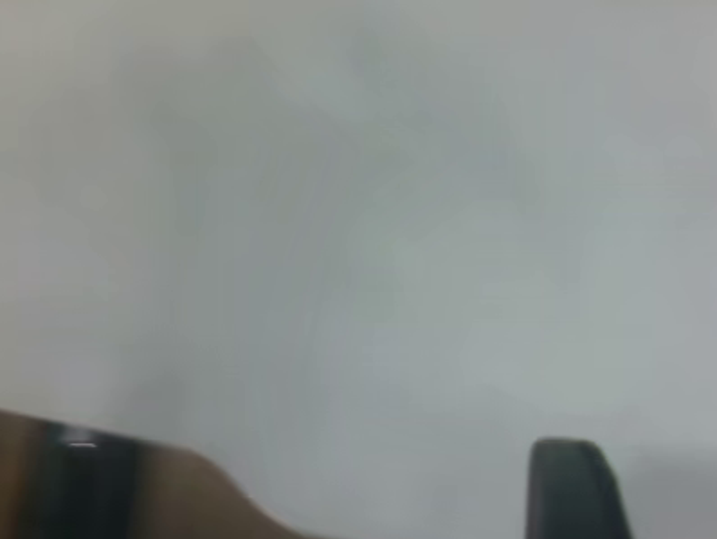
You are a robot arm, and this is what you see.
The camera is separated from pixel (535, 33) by 0.503 meters.
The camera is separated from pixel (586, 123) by 0.490 meters.
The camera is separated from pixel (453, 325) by 0.484 meters.
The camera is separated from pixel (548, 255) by 0.482 meters.
